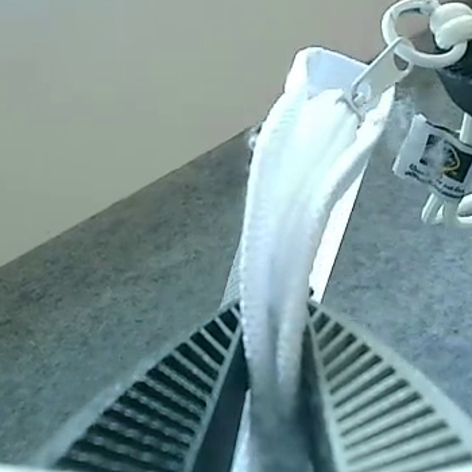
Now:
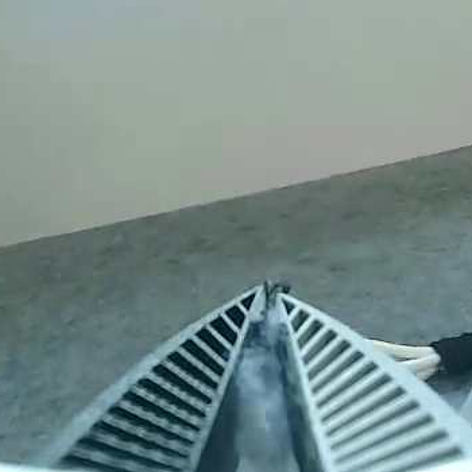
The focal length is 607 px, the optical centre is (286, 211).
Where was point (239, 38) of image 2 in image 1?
[40, 77]
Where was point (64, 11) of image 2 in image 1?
out of view
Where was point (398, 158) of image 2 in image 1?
[224, 141]
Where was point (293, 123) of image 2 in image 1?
[119, 138]
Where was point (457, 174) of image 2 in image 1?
hidden
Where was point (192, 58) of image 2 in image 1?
[0, 107]
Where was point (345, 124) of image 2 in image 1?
[168, 126]
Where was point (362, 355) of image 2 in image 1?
on the gripper
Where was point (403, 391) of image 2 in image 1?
on the gripper
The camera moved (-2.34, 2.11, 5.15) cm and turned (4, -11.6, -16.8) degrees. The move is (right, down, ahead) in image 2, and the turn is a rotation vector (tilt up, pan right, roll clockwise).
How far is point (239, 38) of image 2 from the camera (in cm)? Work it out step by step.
Match in image 1: (40, 77)
Lens distortion: small
Corrected for the turn = (40, 77) rotated by (-4, 11.6, 16.8) degrees = (214, 82)
Shift in y = 82 - 38 = 44 px
Pixels from centre = 82 - 211 = -129 px
Depth = (focal length * move down - pixels from centre * move ahead) / shift = (607 * 2.11 - (-129) * 5.15) / 44 = (1280.77 - (-664.35)) / 44 = 1945.12 / 44 = 44.2 cm
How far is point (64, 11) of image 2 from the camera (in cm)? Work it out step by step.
Match in image 1: out of view, so can't triangulate
Estimated depth ~ 41.1 cm
